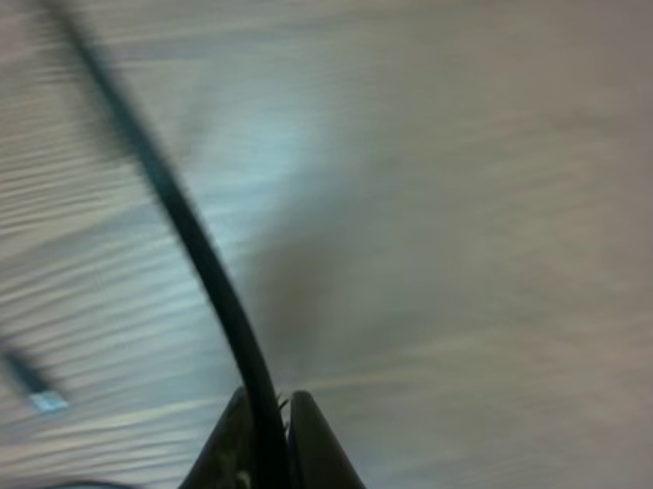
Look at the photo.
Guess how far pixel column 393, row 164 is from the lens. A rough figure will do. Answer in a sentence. The depth of pixel column 393, row 164 is 30 cm.
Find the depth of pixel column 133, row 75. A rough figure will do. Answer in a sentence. Pixel column 133, row 75 sits 28 cm from the camera.
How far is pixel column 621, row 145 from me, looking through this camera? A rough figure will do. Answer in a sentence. From the viewpoint of this photo, pixel column 621, row 145 is 32 cm away.
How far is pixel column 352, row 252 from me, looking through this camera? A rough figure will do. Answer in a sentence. The camera depth at pixel column 352, row 252 is 30 cm.
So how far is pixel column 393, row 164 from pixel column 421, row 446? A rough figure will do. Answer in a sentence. The segment joining pixel column 393, row 164 and pixel column 421, row 446 has a length of 17 cm.
